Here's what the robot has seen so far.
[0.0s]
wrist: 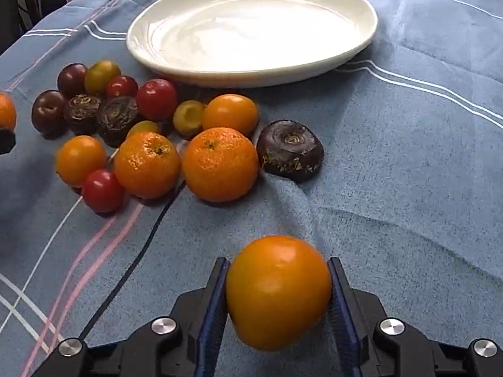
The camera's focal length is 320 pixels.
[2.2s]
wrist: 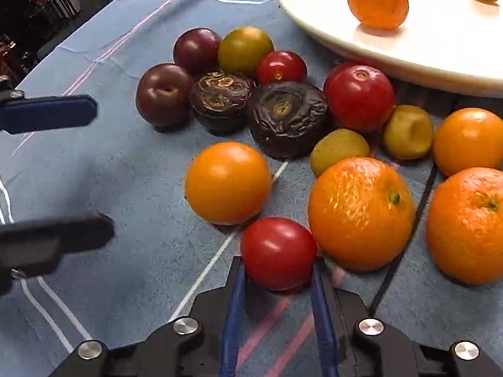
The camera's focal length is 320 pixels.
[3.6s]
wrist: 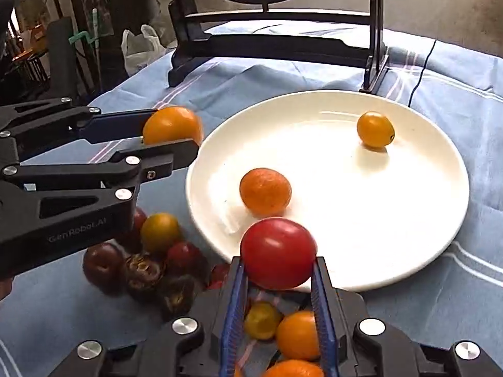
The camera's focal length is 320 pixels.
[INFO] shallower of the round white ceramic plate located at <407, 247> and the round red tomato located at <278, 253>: the round red tomato
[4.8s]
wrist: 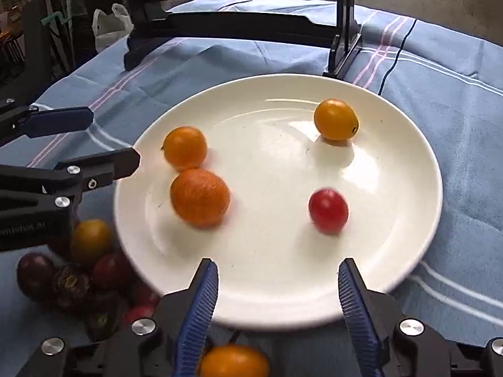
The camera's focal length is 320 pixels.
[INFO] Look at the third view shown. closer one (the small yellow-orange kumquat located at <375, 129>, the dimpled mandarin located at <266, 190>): the dimpled mandarin
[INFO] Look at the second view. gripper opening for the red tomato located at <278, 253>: 2.9 cm
